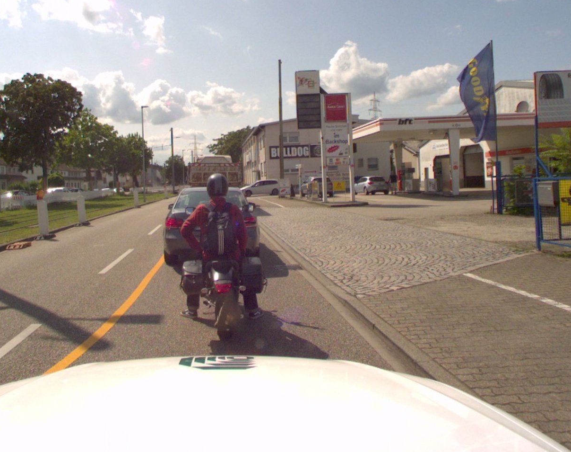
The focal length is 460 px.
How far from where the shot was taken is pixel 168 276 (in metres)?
7.57

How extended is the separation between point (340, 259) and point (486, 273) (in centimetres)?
244

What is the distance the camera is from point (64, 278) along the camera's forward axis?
734 centimetres

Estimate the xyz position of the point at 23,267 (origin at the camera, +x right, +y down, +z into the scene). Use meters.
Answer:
(-5.26, 0.85, 8.54)

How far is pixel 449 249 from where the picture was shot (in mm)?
9541

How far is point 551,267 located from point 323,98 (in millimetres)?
19718

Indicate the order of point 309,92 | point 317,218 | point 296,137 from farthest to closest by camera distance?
1. point 296,137
2. point 309,92
3. point 317,218

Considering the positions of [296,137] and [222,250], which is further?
[296,137]

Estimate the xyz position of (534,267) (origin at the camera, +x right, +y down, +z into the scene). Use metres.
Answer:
(3.56, 0.56, 7.56)

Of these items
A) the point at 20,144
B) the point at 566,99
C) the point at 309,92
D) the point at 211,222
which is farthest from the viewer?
the point at 20,144

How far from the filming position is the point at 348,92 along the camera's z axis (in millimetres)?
25803

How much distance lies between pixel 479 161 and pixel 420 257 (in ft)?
131

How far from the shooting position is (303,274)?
7844 mm

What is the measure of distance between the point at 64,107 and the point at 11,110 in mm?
4910

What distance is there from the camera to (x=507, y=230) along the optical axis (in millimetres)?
12591

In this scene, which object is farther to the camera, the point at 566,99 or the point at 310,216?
the point at 310,216

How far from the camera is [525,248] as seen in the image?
9294 mm

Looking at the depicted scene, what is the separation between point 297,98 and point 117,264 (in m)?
19.0

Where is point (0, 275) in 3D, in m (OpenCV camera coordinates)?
(-5.30, 0.93, 7.84)

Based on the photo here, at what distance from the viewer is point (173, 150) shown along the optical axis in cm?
6746

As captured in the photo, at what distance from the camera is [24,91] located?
36.5 metres

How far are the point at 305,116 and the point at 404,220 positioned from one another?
11926mm

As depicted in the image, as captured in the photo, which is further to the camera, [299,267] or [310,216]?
[310,216]
